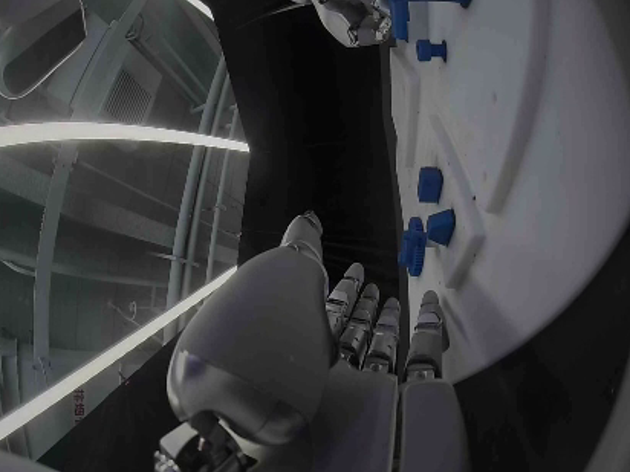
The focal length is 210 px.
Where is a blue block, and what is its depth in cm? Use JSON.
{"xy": [430, 179], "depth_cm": 11.4}
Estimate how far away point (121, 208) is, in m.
1.763
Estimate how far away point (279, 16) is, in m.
1.014
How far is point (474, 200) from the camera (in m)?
0.075
